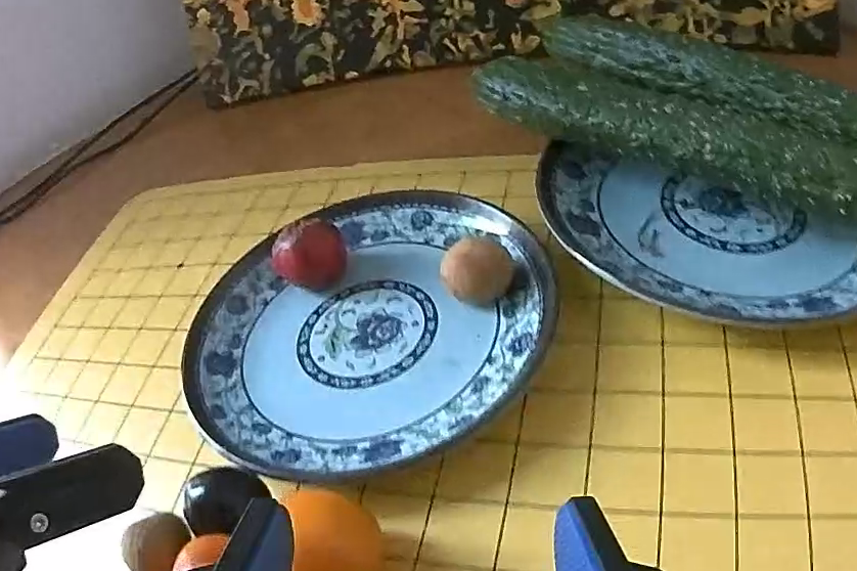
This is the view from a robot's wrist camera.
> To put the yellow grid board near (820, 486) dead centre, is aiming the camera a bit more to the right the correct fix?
yes
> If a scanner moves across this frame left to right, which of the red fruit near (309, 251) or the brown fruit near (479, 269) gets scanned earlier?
the red fruit
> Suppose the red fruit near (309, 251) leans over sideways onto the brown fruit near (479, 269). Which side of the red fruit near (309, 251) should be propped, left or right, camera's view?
right
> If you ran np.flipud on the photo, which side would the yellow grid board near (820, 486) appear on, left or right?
right
